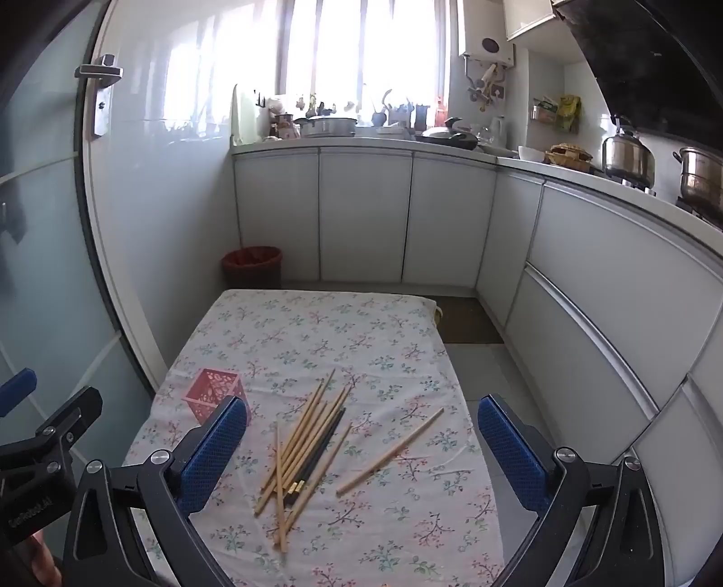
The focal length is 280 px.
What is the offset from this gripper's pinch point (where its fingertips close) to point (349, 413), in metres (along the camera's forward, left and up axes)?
(0.337, 0.024, -0.136)

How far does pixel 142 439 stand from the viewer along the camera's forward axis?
0.344m

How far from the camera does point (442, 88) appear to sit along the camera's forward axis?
1351 mm

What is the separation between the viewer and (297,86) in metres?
1.311

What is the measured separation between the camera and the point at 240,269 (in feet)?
3.299

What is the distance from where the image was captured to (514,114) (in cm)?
129.5

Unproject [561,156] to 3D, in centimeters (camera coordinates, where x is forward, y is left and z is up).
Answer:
(89.6, -93.7, 75.6)

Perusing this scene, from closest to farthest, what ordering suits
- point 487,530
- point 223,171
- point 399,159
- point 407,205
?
point 487,530
point 223,171
point 399,159
point 407,205

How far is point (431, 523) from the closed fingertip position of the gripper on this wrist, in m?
0.311

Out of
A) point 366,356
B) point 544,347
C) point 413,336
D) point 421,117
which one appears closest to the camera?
point 366,356

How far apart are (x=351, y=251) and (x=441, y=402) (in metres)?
0.877

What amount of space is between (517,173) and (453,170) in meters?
0.289

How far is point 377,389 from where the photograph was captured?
51.8 centimetres

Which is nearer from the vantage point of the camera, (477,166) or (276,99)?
(477,166)

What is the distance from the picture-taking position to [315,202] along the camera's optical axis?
108.9cm

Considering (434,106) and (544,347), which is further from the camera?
(434,106)

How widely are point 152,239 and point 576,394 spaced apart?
1.243m

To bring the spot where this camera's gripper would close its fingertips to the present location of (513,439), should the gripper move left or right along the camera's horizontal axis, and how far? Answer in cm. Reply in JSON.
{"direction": "right", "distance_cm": 5.2}

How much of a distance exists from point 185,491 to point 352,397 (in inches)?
17.78

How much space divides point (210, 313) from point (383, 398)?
0.515m

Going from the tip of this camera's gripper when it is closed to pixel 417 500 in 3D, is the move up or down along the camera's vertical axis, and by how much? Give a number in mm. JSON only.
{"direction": "down", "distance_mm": 226}

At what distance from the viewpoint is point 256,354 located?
57.5cm

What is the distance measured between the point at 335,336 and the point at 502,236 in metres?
0.899

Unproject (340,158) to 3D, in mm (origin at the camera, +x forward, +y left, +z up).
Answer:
(1002, 94, 644)

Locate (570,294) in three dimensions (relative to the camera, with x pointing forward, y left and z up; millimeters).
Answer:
(671, -628, 65)

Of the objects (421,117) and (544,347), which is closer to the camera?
(544,347)

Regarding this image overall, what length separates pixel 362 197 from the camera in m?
1.097
